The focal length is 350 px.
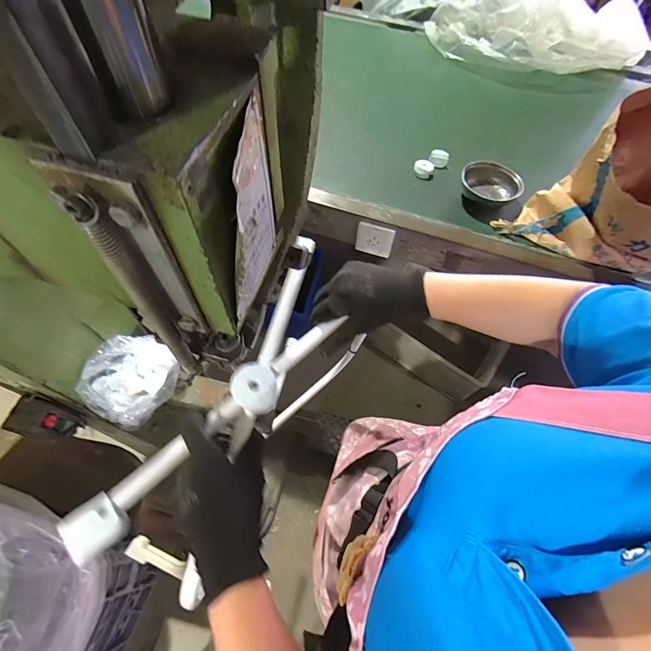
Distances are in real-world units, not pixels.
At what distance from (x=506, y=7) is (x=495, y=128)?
0.39 metres

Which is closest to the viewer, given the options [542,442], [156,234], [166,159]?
[166,159]

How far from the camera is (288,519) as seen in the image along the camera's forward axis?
126.6 cm

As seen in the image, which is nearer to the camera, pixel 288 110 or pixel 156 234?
pixel 156 234

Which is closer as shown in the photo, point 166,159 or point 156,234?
point 166,159

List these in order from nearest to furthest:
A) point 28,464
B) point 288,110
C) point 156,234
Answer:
point 156,234 → point 288,110 → point 28,464

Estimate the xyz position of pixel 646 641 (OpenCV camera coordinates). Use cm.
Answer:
(12.5, 12.4, 13.7)

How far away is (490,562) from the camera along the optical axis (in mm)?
175

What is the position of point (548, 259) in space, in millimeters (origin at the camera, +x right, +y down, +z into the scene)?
(503, -148, 786)

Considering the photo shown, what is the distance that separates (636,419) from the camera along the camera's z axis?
194mm

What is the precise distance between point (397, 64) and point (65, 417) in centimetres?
166.3

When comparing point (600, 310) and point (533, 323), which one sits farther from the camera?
point (533, 323)

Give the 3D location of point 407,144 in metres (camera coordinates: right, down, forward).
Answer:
(0.388, -0.859, 1.659)

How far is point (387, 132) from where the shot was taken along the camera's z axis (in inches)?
63.62

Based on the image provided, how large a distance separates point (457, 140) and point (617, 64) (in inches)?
23.00

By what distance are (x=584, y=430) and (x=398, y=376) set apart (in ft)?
4.62

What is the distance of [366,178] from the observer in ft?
3.03

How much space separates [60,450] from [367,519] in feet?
2.19

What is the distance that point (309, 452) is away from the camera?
1288mm

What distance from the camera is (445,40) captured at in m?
1.34

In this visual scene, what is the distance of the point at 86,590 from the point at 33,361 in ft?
0.91

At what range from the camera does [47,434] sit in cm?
52.8

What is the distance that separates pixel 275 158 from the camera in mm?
209
